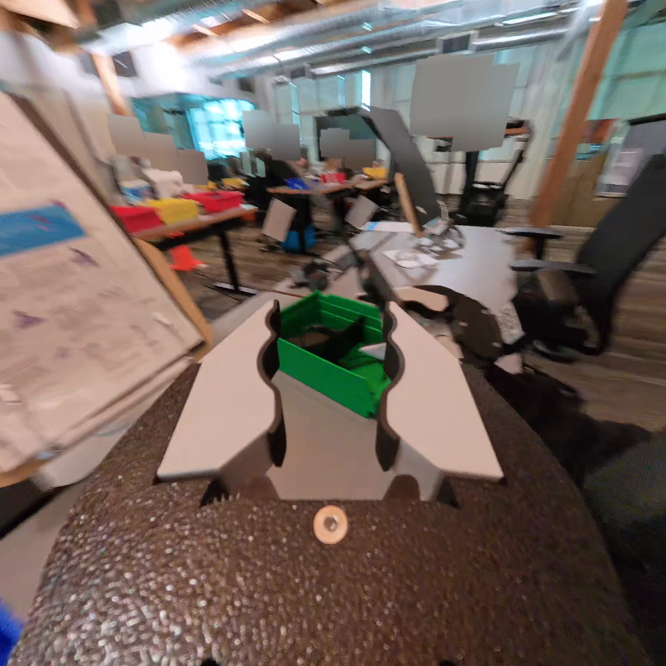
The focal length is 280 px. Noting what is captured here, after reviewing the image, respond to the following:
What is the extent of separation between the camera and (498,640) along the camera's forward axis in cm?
3.8

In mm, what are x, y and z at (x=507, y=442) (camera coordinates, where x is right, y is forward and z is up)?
(43, 68, -27)

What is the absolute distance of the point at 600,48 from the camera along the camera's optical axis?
2487mm

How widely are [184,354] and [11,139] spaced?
0.371 metres

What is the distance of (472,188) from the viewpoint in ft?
8.777

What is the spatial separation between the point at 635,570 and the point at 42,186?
2.861 ft

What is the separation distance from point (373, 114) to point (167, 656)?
121.6 cm

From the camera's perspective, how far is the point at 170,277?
50.0cm

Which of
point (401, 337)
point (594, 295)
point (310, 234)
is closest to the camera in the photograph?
point (401, 337)

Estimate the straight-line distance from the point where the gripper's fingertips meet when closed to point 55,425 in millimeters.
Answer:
418

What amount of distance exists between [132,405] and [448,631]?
1.607ft

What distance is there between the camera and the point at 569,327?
1.091 metres

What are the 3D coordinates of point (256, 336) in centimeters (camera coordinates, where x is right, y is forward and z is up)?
(-2.9, 10.6, -0.2)

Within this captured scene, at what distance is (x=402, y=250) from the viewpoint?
4.190 ft

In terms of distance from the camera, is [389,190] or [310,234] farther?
[389,190]

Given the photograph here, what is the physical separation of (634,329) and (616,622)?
9.419 feet

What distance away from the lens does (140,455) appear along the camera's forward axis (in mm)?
65

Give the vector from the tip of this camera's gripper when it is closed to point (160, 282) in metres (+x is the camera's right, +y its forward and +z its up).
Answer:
(-0.299, 0.333, 0.074)

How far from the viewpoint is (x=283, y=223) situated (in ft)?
11.591

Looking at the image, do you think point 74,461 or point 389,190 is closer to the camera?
point 74,461

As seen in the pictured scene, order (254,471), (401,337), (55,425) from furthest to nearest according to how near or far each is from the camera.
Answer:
(55,425) > (401,337) > (254,471)

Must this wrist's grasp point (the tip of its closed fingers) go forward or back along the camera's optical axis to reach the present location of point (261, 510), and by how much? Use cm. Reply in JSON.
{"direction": "back", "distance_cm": 10.1}

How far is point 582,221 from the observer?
4.159 meters

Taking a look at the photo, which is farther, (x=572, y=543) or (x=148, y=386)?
(x=148, y=386)

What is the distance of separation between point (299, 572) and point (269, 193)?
4.107 meters

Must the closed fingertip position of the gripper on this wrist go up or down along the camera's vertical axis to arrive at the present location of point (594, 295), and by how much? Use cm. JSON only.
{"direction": "up", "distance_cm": 12.7}

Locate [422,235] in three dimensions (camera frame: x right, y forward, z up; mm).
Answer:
(328, 1025, 357)
